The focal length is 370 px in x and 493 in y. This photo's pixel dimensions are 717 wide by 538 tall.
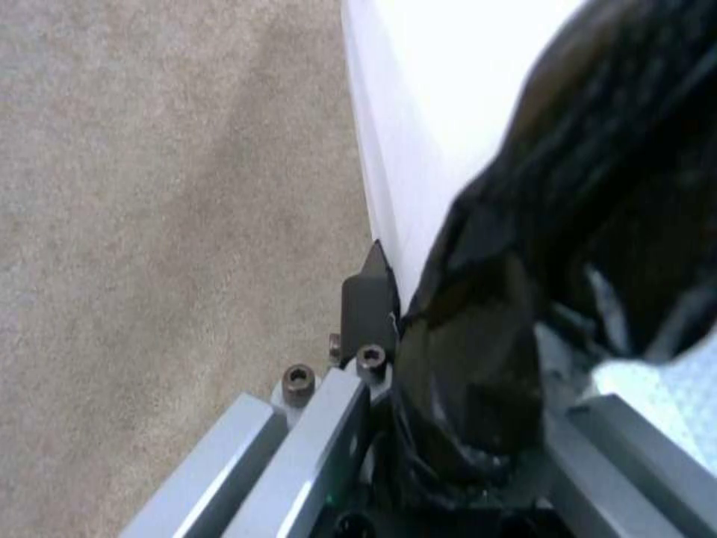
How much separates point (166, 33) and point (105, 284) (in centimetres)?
20.4

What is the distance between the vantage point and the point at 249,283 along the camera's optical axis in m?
0.385

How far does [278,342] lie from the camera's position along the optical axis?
39.1cm

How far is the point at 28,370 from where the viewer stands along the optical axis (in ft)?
1.003

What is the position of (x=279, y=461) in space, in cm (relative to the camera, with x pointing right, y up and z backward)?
(-1.5, -2.7, -6.8)

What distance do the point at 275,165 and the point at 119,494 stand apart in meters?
0.282

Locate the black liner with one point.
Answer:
(582, 224)

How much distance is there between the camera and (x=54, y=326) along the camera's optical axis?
0.315 metres

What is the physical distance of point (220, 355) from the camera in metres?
0.367

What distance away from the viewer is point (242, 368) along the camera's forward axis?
37.4 cm

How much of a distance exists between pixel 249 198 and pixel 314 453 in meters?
0.352

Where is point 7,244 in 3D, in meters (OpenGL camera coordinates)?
(-0.300, 0.016, -0.308)

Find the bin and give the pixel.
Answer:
(433,111)

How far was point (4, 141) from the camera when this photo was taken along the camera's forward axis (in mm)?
315

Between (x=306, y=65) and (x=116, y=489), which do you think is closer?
(x=116, y=489)

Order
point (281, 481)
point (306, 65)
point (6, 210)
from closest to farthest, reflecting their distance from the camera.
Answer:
point (281, 481), point (6, 210), point (306, 65)

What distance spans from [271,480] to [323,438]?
1.2 cm

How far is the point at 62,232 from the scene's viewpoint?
32.4cm

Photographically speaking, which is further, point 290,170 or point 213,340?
point 290,170
